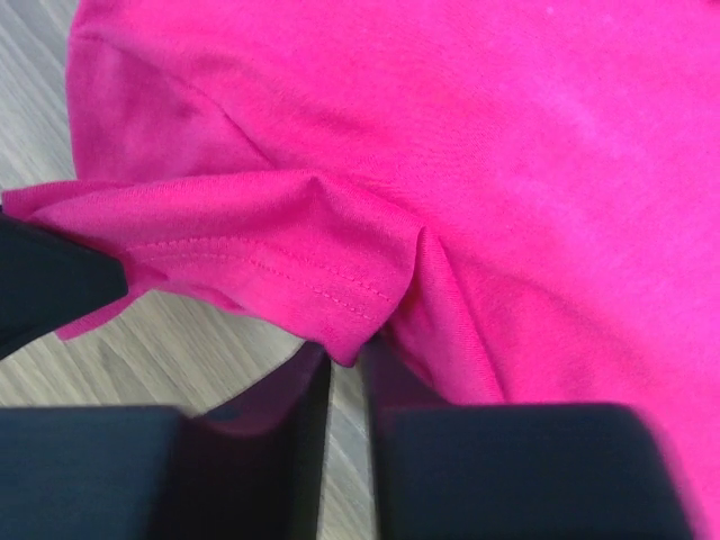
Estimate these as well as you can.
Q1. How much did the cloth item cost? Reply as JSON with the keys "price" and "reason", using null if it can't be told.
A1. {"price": null, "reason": "The photo doesn't show what it cost, so I can't tell."}

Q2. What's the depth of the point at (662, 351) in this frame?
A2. 13.2 centimetres.

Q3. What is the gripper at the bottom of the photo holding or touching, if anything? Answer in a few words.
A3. A fold of bright pink fabric

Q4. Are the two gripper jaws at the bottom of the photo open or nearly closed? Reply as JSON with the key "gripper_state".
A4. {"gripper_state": "nearly closed"}

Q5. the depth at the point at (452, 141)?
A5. 13.8 centimetres.

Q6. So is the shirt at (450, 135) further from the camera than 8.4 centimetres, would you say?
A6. Yep.

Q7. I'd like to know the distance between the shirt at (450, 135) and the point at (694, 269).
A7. 8.1 centimetres.

